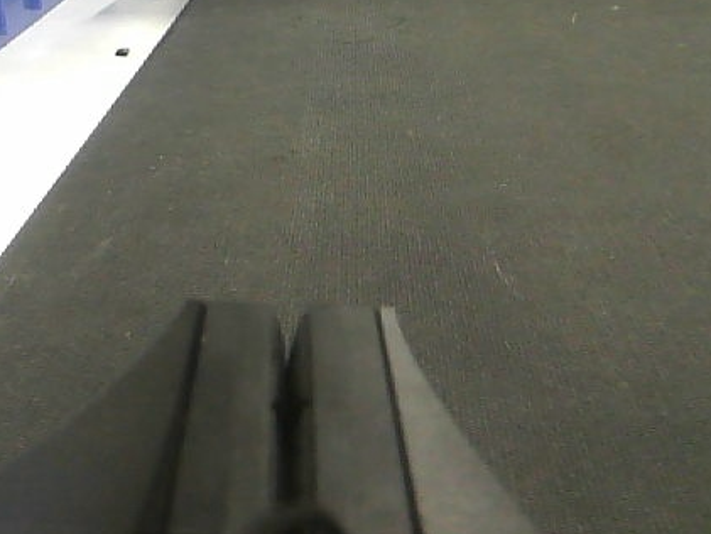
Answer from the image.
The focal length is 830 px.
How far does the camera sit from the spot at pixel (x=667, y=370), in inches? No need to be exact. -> About 14 in.
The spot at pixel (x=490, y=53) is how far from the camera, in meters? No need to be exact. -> About 0.70 m.
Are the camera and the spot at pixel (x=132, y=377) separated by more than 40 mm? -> Yes.
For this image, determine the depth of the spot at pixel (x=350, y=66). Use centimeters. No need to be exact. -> About 67 cm.
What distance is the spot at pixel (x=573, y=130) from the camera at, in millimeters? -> About 558 mm.
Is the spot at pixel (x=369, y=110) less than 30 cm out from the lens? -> No.
